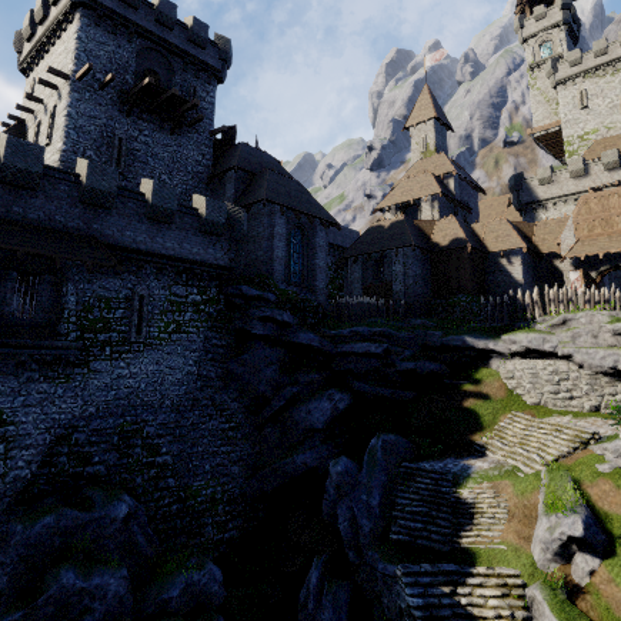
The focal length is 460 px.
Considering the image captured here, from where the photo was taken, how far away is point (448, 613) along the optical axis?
15321mm

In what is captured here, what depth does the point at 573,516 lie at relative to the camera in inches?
616

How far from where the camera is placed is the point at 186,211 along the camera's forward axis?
22997 mm

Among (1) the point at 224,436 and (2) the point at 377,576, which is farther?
(1) the point at 224,436

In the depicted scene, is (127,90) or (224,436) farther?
(127,90)

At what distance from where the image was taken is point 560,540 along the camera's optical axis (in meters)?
15.7

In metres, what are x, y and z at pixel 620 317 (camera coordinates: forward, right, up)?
(23.80, 16.11, -0.26)

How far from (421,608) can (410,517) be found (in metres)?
4.04

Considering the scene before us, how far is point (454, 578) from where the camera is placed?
1633 centimetres

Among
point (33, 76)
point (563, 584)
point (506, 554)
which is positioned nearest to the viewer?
point (563, 584)

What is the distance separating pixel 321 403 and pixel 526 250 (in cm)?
2001

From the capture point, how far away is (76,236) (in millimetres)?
19043

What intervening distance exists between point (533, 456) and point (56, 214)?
22492 mm

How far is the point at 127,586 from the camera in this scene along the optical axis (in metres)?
16.7

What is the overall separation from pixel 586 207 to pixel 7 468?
36172 mm

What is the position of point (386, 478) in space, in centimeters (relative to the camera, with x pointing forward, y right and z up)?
(2152, 341, -744)

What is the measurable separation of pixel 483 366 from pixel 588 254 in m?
11.9

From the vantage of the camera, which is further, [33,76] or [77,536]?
[33,76]

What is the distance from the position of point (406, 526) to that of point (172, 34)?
31881mm

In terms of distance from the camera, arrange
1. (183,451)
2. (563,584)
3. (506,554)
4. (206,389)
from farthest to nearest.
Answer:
(206,389) > (183,451) > (506,554) > (563,584)

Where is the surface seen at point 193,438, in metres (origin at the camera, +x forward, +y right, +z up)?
(22.82, -5.62, -6.03)

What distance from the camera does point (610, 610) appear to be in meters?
14.2

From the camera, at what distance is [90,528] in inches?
676
